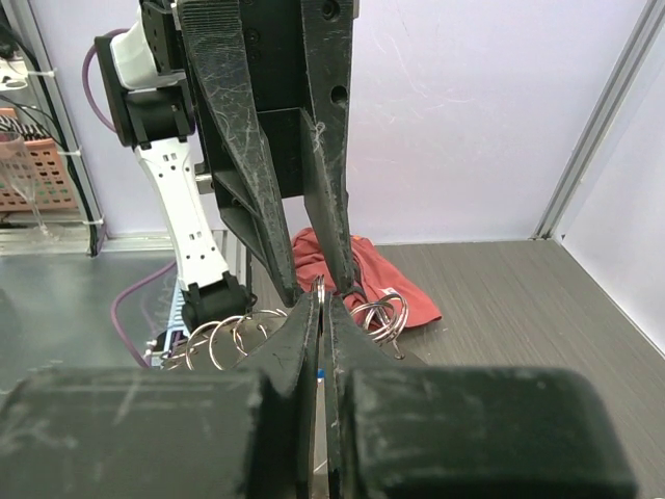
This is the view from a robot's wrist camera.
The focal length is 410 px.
The point at (316, 185) and the point at (616, 140): which of them is farther from the lens? -> Comparing how far the point at (316, 185) and the point at (616, 140) are from the camera, the farther is the point at (616, 140).
The point at (41, 455) and the point at (574, 294): which of them is farther from the lens? -> Comparing how far the point at (41, 455) and the point at (574, 294) are from the camera, the farther is the point at (574, 294).
What's the depth of the point at (559, 86) in this frame? No need to be exact. -> Measured from the camera, the point at (559, 86) is 780 mm away.
What is the depth value of the point at (612, 107)? No need to be exact. -> Looking through the camera, the point at (612, 107) is about 796 mm away.
Depth estimate for the point at (410, 260), please. No need to be exact. -> From the lens, the point at (410, 260) is about 857 mm away.
What is the true 3D distance from the point at (41, 455) to the point at (612, 107)? No need to be exact. -> Going straight from the point at (41, 455) to the point at (612, 107) covers 1011 mm.
Checking: how far is the point at (616, 140) from the point at (316, 185)? No need to be exact. -> A straight line from the point at (616, 140) to the point at (316, 185) would be 874 mm long.
The point at (410, 260) from the point at (559, 86), distance? No need to be exact. -> The actual distance between the point at (410, 260) and the point at (559, 86) is close to 440 mm.
